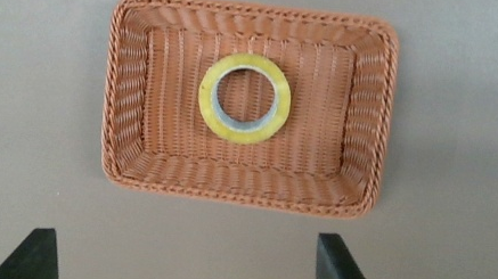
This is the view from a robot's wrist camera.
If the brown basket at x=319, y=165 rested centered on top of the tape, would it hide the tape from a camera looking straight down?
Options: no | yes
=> yes
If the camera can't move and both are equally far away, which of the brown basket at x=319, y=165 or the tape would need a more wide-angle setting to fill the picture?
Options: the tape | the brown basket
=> the brown basket
